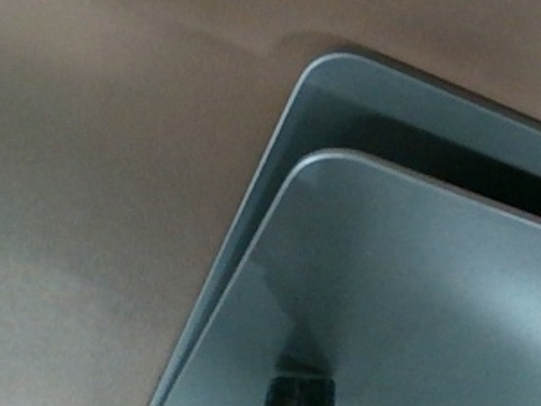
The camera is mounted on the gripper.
- the point at 276,105 camera depth (cm): 15.3
- the point at 289,212 depth (from camera) (cm): 15.5
- depth at the point at 381,365 (cm): 17.9
- the point at 377,264 distance from lens (cm): 16.0
- range to the lid located at 540,329 (cm): 16.6
